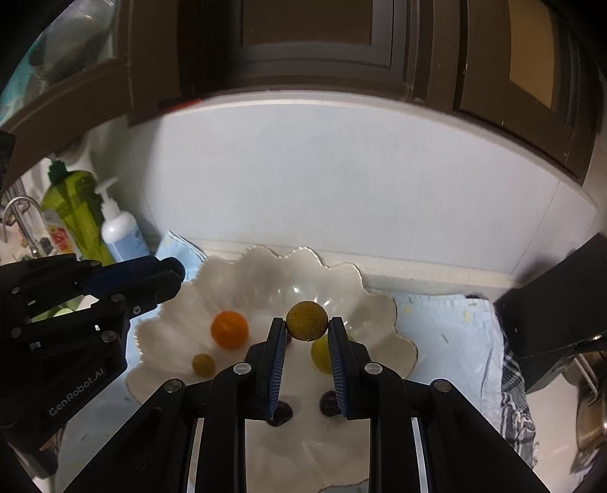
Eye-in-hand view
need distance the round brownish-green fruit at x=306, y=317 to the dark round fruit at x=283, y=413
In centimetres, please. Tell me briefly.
Approximately 13.5 cm.
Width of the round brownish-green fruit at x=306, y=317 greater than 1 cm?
Yes.
